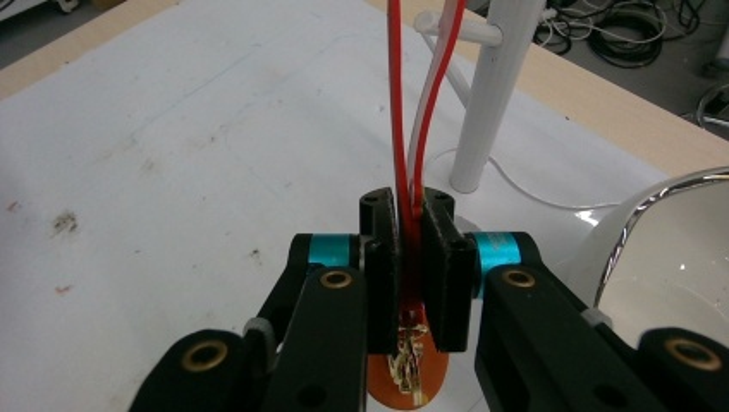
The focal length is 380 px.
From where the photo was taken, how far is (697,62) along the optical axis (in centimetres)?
117.3

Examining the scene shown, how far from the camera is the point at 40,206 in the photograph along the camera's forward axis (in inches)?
11.52

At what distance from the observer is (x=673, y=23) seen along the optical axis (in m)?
1.254

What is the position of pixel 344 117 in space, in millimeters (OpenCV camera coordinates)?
(-16, -73, 312)

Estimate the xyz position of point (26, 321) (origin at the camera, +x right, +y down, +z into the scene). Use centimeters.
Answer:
(-22.6, 7.8, 24.9)

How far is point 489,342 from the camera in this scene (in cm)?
7.2

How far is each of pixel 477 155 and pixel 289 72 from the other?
0.203 metres

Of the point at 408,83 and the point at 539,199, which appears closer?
the point at 539,199

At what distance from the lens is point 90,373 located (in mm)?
230

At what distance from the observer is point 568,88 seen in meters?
0.329

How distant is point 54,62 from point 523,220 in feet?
1.588

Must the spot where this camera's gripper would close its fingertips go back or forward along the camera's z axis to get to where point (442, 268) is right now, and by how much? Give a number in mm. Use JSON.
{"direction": "back", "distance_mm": 31}

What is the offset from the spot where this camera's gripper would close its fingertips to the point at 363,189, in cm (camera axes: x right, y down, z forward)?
(-0.9, -1.8, 16.5)

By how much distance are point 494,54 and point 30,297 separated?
0.329 meters

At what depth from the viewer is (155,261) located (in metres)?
0.262

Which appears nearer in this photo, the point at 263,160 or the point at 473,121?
the point at 473,121

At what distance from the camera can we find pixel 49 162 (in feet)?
1.031

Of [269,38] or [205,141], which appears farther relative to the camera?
[269,38]

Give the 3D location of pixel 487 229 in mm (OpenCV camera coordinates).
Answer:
(82, 16, 248)

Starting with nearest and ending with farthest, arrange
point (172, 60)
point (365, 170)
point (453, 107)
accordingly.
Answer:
point (365, 170), point (453, 107), point (172, 60)

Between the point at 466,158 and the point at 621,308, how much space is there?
122 mm

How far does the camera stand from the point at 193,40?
0.377m

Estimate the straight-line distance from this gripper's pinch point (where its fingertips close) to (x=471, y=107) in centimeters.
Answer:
10.7

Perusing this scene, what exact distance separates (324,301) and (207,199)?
0.247 metres

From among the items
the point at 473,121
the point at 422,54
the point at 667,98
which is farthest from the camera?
the point at 667,98

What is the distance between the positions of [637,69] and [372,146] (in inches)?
51.23

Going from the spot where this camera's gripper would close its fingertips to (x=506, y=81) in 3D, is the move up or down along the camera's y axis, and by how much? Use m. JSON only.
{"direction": "up", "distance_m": 0.063}
